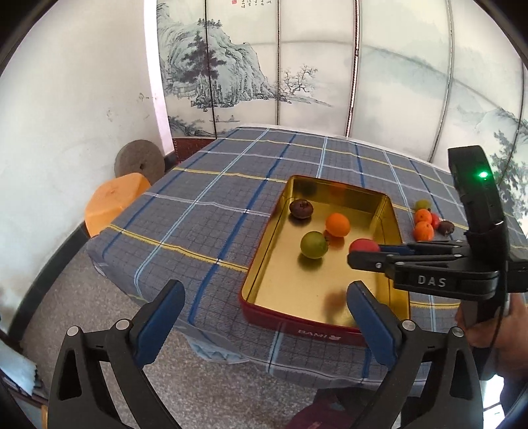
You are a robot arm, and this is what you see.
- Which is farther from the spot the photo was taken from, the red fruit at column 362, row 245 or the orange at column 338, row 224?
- The orange.
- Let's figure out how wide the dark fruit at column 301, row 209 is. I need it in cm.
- 3.8 cm.
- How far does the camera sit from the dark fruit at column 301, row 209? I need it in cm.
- 31.1 cm.
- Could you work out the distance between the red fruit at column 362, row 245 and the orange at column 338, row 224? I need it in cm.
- 8.7 cm.
